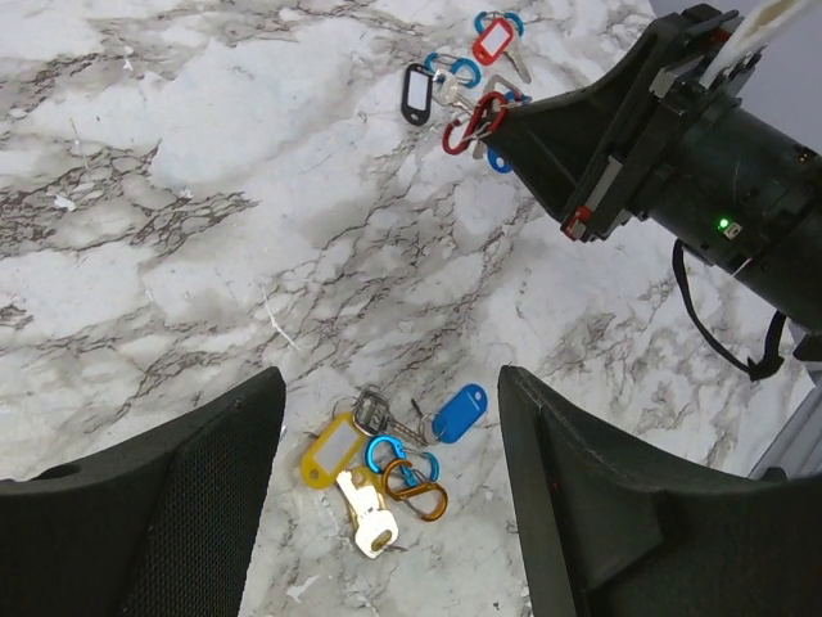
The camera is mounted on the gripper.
Q: are the fingers sitting to the left of the blue tag at (464,410)? (Y/N)
A: Y.
Q: Assuming the fingertips can cover 39 cm in a straight line, is the orange S-shaped metal carabiner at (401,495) too far for them to reach? (Y/N)
A: N.
Q: Compared to the yellow tag at (341,440), does the blue clip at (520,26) lie to the left or the right in this wrist-camera image?
A: right
Q: i need to know: does the orange S-shaped metal carabiner go farther from the camera or closer to the camera when it's moved to the blue clip?
A: farther
Q: Which vertical direction in the frame gets the blue clip over to the orange S-shaped metal carabiner?
A: down
